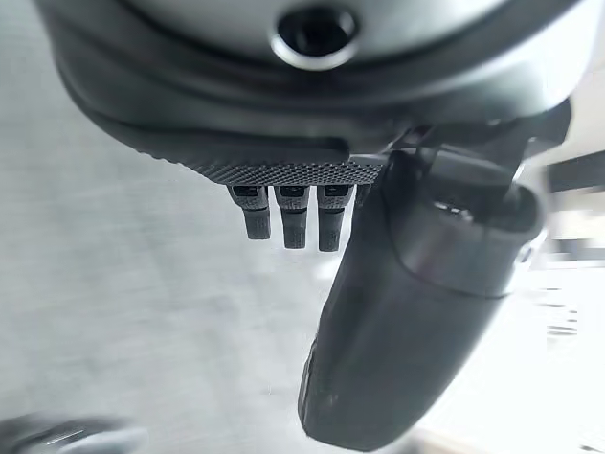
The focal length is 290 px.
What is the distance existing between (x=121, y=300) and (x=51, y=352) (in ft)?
0.425

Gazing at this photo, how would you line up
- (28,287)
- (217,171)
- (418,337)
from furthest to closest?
(28,287)
(217,171)
(418,337)

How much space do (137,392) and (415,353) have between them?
0.698 m

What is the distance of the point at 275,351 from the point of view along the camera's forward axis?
79.7 centimetres

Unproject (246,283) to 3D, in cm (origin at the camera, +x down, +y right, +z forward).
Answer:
(14.8, -14.6, 76.2)

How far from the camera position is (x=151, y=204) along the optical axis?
0.642 m

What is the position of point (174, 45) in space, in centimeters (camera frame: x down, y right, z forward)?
(-3.1, -2.2, 5.2)

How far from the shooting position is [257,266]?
78.9 centimetres

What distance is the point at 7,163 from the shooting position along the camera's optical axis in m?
0.507

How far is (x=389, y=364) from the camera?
0.064 metres

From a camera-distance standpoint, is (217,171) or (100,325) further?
(100,325)

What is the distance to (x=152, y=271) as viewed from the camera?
2.055 ft

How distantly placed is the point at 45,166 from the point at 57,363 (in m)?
0.348

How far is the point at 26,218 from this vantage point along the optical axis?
515 millimetres

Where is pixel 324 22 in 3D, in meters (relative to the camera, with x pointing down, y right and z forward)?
(-0.032, 0.004, 0.046)

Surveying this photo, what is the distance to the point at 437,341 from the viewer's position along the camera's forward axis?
5.9cm

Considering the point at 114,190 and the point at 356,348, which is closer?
the point at 356,348

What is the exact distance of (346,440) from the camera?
0.076 m

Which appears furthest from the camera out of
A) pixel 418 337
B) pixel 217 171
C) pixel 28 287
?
pixel 28 287

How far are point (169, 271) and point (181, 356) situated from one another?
18.9 cm

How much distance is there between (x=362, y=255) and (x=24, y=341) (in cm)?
66.4

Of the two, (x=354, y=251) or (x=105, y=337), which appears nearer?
(x=354, y=251)

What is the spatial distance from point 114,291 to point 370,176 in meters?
0.651
